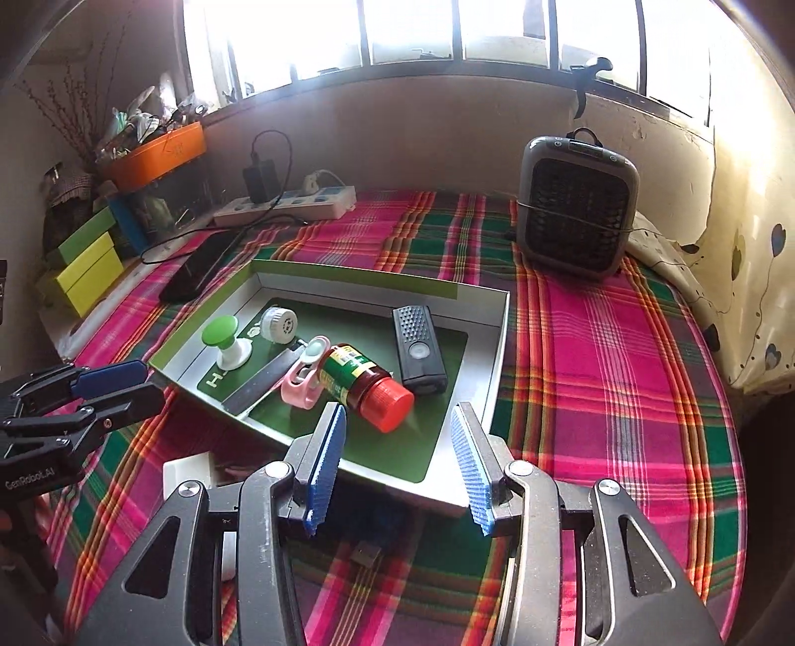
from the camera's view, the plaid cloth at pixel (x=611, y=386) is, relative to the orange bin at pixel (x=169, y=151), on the right.
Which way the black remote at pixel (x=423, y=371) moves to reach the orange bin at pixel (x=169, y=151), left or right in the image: left.
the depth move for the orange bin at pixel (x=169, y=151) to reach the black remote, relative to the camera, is closer
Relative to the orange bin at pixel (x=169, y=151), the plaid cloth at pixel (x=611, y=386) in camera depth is closer.
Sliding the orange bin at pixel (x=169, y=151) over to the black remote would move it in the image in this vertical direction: down.
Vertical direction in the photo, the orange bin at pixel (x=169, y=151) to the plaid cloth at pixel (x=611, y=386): down.
